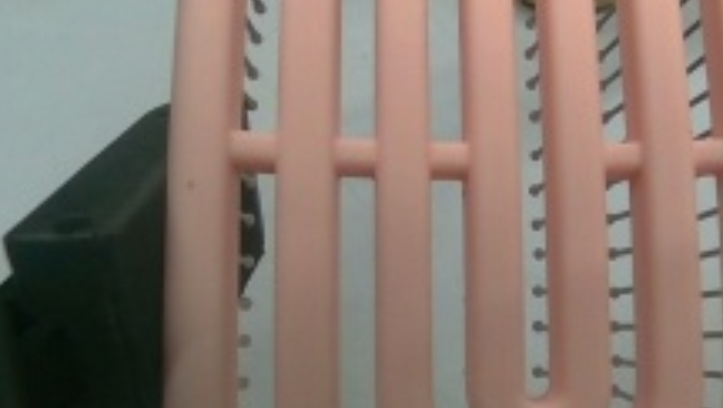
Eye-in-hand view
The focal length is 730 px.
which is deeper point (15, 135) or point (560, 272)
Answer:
point (15, 135)
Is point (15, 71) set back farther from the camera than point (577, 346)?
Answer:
yes
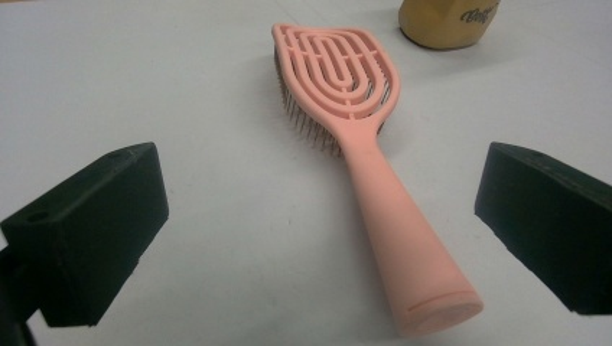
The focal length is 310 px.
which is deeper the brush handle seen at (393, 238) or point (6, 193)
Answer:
point (6, 193)
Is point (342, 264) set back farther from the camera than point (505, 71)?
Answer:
no
